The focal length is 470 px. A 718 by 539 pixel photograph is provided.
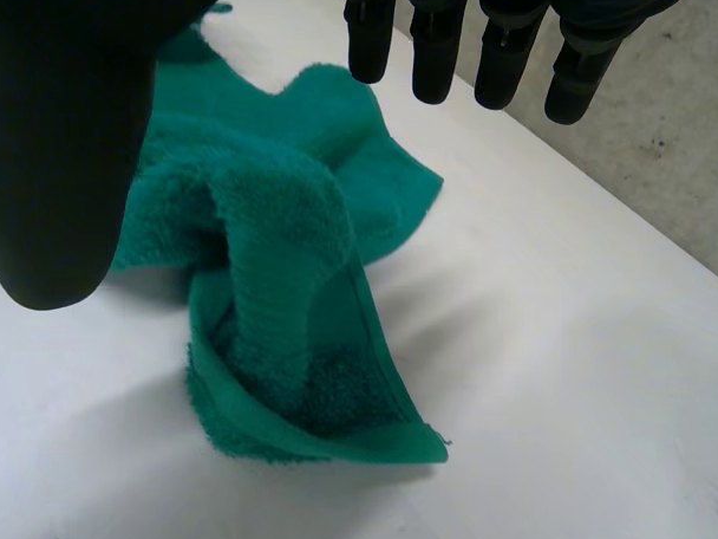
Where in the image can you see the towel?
(281, 257)

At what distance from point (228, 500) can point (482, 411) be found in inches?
5.27

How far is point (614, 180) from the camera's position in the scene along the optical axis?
0.590 m

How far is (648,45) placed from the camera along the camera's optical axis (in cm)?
53.1

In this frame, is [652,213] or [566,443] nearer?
[566,443]

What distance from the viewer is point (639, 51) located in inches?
21.19

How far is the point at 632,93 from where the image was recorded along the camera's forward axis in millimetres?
554

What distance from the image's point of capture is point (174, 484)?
0.181m

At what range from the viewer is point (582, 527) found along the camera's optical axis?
22.5cm

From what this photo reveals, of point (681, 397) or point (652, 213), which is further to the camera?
point (652, 213)

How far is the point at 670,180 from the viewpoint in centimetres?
55.3

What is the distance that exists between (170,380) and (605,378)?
25.4 cm

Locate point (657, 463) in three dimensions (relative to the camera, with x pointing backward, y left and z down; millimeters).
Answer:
(-264, -168, 109)

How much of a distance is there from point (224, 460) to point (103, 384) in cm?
6.1

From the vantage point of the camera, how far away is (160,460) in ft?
0.603

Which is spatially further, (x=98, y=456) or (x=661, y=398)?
(x=661, y=398)

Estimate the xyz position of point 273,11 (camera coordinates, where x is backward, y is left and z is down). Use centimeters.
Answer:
(-51.7, 9.7, -29.1)
